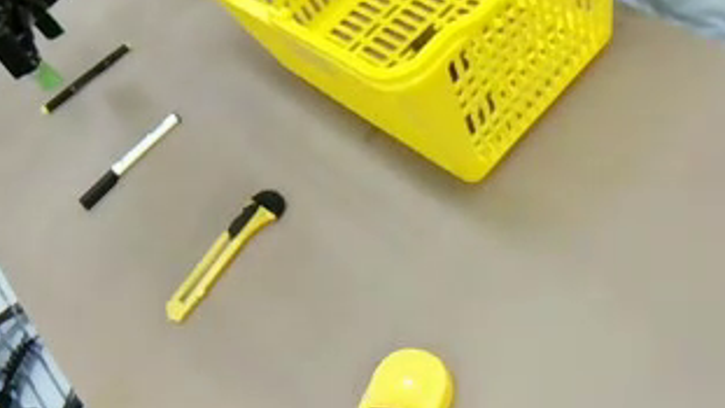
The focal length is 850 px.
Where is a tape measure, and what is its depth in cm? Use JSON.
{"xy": [409, 395], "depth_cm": 58.5}
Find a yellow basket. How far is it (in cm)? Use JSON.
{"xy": [514, 73], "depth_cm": 61.7}
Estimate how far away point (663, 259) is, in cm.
61.0
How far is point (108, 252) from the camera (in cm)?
77.9
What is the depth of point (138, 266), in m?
0.759
